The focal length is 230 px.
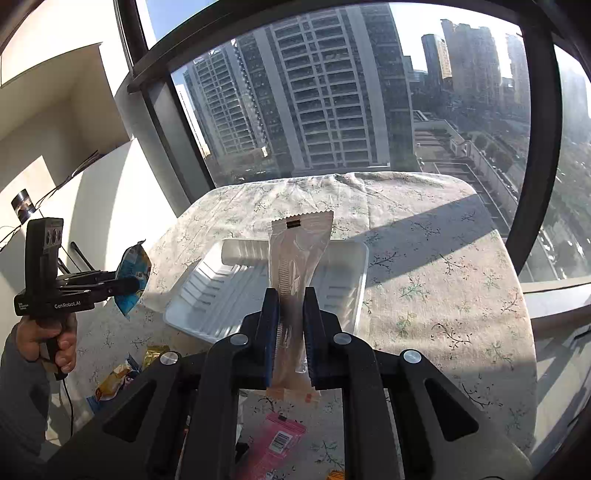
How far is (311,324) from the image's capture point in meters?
0.090

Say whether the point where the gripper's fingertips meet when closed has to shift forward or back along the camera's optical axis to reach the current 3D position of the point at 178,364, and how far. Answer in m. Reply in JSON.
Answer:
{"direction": "back", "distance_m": 0.066}

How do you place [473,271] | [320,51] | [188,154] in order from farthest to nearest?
[188,154] > [320,51] > [473,271]

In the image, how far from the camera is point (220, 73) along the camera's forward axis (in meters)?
0.526

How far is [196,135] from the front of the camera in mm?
696

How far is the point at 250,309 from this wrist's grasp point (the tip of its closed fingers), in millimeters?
204

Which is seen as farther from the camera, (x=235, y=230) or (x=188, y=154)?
(x=188, y=154)

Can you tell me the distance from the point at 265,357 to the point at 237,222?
46.7cm

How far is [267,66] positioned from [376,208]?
0.462 m

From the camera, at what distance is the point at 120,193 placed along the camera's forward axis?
1.755 ft

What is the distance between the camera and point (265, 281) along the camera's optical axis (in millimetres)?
351

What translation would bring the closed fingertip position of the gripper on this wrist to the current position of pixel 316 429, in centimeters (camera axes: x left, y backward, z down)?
(-2.7, -3.7, 15.5)

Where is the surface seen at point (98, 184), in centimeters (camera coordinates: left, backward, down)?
(52.8, -46.1, -14.8)

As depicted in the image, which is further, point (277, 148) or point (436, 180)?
point (277, 148)

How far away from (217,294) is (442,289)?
1.108 feet

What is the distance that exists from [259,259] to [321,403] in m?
0.261

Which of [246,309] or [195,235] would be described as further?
[195,235]

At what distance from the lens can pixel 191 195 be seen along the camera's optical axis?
0.742 m

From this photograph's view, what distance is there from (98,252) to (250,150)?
1.828 ft

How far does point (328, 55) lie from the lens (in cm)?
42.0

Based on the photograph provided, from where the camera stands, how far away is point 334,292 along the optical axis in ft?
0.984

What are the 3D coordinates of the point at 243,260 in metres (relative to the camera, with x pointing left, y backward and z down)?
(0.079, -0.404, 0.042)

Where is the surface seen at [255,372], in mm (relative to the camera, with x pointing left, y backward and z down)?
(11, -68, 46)

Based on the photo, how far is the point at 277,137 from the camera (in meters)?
0.623

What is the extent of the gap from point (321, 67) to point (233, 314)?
0.574 metres

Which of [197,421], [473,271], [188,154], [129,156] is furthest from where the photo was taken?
[188,154]

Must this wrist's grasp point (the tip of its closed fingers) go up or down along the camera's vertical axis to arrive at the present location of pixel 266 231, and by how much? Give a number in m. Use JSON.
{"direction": "up", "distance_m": 0.048}
